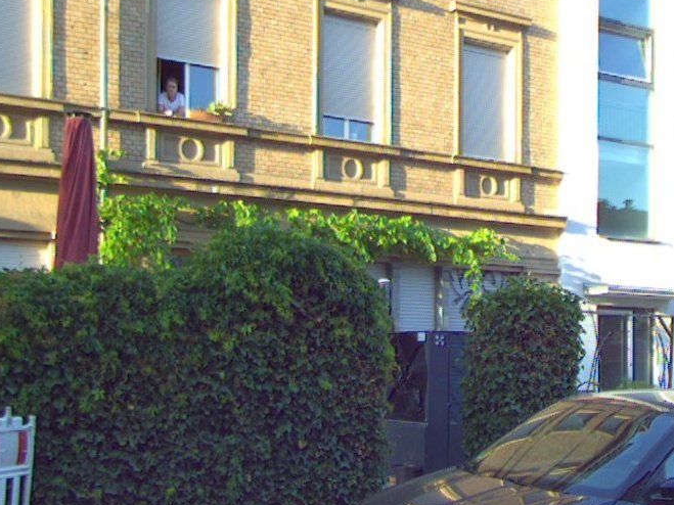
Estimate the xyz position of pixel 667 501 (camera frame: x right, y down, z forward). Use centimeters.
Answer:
(171, 123, 505)

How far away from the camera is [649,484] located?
5.06 m

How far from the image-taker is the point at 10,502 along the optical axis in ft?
25.0

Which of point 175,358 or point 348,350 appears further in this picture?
point 348,350

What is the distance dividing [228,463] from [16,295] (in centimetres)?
219

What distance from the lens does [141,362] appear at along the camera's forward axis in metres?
8.24

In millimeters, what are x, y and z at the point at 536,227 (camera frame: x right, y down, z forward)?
(3848, -457, 19428)

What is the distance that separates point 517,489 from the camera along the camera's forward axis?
508 centimetres

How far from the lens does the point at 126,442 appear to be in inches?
322

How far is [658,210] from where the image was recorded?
823 inches

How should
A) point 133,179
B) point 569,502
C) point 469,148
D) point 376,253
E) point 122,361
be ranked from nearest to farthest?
point 569,502
point 122,361
point 133,179
point 376,253
point 469,148

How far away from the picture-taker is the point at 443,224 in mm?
18445

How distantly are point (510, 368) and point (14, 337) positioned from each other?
4.86m

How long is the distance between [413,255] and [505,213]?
6.79 feet

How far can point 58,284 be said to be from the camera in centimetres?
795

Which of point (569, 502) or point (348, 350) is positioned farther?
point (348, 350)

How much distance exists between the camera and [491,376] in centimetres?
1014

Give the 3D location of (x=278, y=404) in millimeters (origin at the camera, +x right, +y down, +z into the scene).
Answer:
(-504, 1278, 8764)

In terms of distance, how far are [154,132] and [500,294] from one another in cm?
756

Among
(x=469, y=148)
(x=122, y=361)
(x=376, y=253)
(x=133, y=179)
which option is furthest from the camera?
(x=469, y=148)

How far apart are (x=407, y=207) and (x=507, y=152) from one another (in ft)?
8.46

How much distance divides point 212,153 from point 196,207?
36.8 inches

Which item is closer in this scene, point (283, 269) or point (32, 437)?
point (32, 437)
